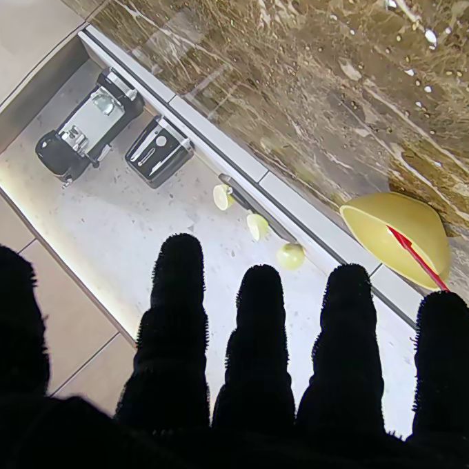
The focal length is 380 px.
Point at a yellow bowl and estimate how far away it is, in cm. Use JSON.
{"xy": [383, 210], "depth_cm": 28.0}
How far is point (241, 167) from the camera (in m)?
0.62
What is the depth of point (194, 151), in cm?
68.2
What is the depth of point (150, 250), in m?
0.67
